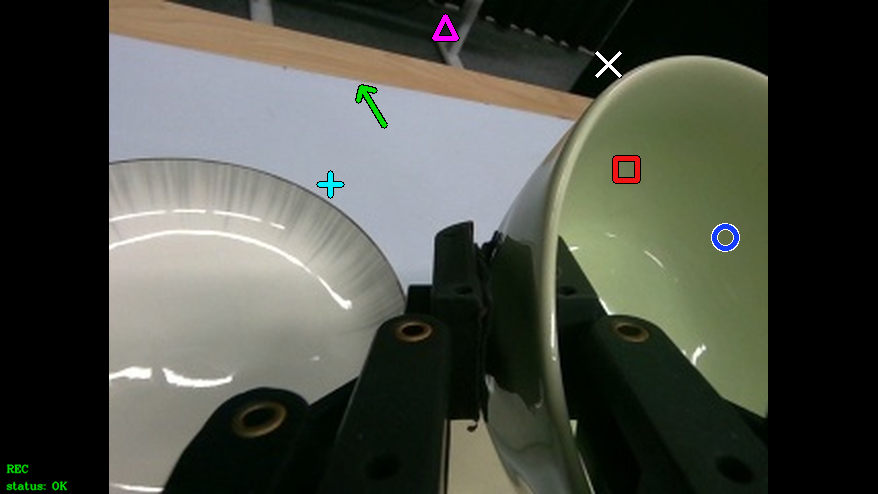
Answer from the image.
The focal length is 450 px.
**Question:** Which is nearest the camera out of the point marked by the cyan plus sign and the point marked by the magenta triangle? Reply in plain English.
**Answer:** It looks like the point marked by the cyan plus sign is nearer.

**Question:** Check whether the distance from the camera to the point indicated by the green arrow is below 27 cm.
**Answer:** no

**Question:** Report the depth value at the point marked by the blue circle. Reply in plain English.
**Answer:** Depth: 16.9 cm.

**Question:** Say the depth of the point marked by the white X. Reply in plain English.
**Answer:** It's roughly 150.0 cm from the lens.

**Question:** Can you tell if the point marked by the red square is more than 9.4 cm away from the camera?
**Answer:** yes

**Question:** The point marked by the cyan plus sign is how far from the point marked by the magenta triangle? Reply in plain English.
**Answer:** Roughly 198.0 cm.

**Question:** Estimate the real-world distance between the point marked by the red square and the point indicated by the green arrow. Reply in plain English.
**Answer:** They're about 28.6 cm apart.

